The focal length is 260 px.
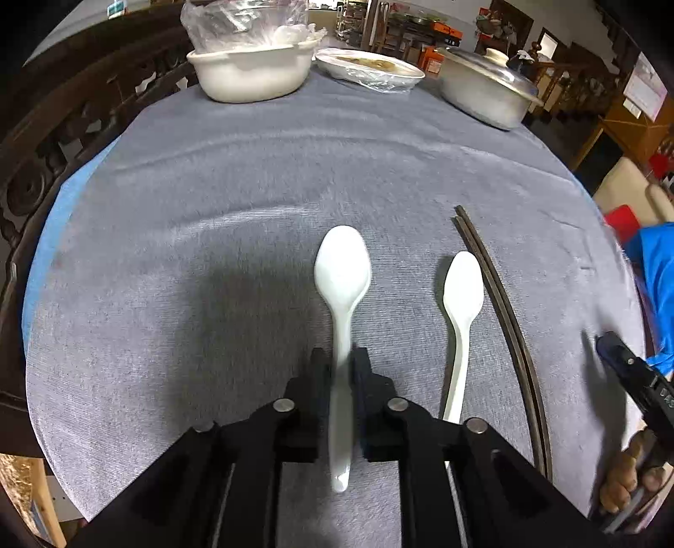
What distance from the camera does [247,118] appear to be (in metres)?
0.233

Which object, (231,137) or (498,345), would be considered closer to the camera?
(498,345)

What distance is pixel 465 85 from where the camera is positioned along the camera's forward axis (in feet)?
0.933

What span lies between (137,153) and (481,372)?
37.7 centimetres

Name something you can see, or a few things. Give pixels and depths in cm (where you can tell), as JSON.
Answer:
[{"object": "grey tablecloth", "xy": [211, 190], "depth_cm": 17.5}, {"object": "lidded metal pot", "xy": [485, 97], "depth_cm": 27.9}, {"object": "carved dark wooden rail", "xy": [63, 139]}, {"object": "plastic bag", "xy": [235, 27]}, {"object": "film-covered plate", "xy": [371, 70]}]

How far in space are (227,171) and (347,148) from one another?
4.36 inches

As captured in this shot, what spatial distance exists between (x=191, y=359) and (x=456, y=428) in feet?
0.421

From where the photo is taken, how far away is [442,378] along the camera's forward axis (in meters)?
0.131

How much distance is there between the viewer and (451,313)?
145 millimetres

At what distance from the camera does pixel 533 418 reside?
121mm

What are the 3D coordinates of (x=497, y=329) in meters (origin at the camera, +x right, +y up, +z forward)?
(0.109, -0.027, 0.149)

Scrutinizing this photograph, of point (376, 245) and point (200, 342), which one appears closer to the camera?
point (200, 342)

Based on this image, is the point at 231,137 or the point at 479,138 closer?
the point at 231,137

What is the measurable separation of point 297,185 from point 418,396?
0.546 ft

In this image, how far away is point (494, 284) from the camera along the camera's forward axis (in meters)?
0.165

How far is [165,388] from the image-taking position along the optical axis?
111mm

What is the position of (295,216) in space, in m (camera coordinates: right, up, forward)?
(-0.028, 0.050, 0.170)

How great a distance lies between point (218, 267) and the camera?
147 millimetres
